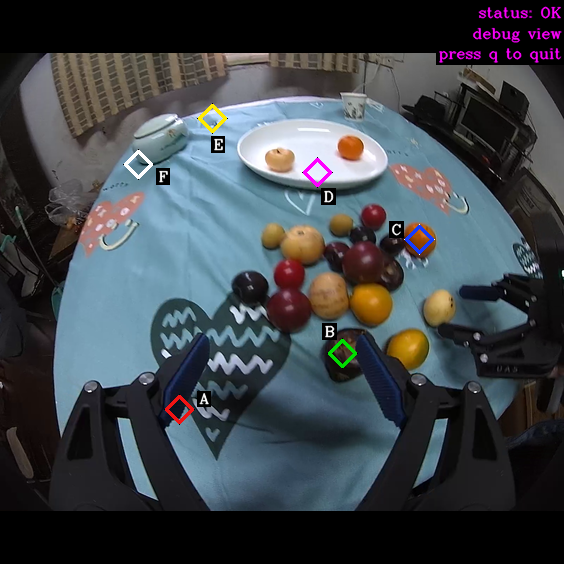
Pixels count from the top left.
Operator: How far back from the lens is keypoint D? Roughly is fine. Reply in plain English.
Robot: The camera is 30 centimetres from keypoint D.
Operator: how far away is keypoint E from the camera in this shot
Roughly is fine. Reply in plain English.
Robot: 46 centimetres, roughly.
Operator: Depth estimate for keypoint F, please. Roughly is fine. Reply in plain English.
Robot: It's roughly 36 centimetres from the lens.
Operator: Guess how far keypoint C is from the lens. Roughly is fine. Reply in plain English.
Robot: About 21 centimetres from the camera.
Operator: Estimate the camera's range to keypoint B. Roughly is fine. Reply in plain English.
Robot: 16 centimetres.
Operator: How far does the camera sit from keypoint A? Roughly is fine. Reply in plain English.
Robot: Somewhere near 7 centimetres.
